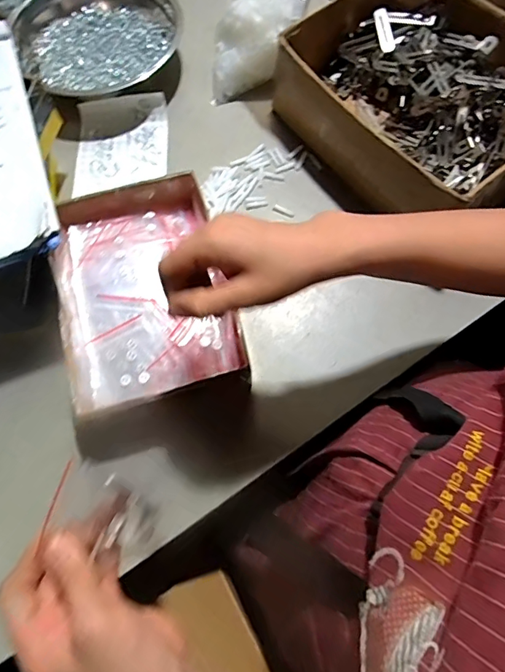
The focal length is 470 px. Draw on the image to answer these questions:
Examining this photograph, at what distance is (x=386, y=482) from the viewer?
37.9cm

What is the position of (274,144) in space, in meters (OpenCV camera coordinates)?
(0.031, -0.267, 0.619)

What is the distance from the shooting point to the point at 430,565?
1.001ft

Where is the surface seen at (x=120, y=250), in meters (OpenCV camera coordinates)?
(-0.152, -0.100, 0.527)

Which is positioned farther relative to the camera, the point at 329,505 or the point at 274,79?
the point at 274,79

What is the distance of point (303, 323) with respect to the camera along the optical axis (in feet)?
1.80

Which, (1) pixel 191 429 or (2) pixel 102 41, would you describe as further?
(2) pixel 102 41

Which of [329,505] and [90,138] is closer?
[329,505]

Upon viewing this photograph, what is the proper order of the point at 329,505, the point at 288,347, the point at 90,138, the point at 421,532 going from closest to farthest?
the point at 421,532
the point at 329,505
the point at 288,347
the point at 90,138

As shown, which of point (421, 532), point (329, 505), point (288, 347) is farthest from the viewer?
point (288, 347)

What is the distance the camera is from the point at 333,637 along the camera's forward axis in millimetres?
403

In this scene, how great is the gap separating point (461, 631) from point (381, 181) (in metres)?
0.44

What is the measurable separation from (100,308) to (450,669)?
405 millimetres

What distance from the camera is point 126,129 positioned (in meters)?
0.63

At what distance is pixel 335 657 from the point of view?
0.40 metres

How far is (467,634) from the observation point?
0.24m

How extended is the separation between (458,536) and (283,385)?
0.27 metres

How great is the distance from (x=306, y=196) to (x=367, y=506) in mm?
382

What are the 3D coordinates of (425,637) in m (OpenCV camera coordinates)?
(0.091, 0.155, 0.282)

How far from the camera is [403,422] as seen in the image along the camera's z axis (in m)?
0.41

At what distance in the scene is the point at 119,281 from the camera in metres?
0.51

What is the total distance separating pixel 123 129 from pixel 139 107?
0.04m

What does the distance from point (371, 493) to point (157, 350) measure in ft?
0.80
